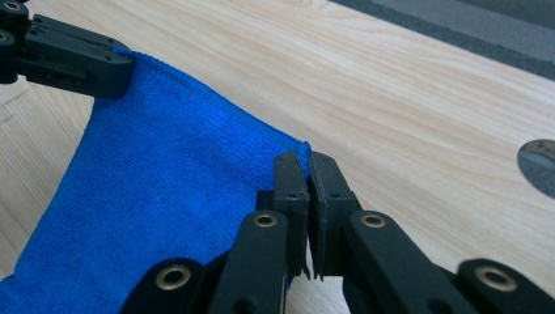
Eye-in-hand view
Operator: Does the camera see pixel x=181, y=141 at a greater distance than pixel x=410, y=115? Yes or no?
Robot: No.
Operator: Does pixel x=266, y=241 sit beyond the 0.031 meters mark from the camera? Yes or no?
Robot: Yes.
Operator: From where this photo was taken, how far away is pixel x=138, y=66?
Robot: Its depth is about 0.137 meters.
